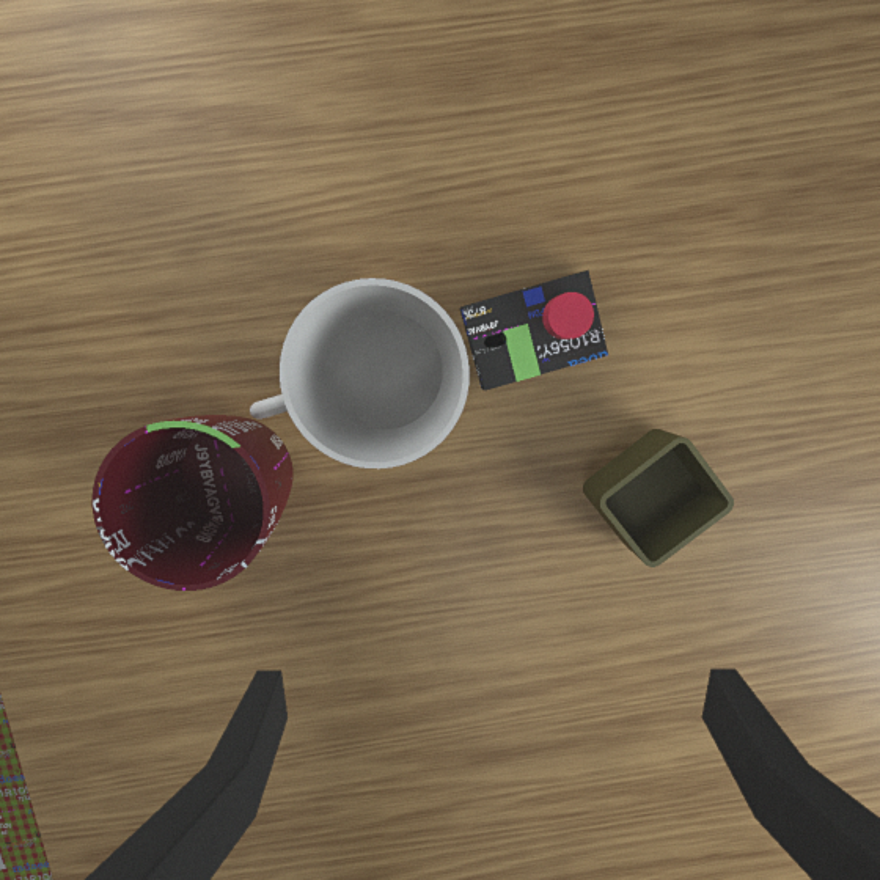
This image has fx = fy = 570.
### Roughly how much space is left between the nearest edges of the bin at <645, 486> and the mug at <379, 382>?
11.0cm

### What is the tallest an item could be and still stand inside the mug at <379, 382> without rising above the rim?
7.3cm

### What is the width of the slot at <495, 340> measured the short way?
0.8cm

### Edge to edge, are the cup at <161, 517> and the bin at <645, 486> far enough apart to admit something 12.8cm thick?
Yes

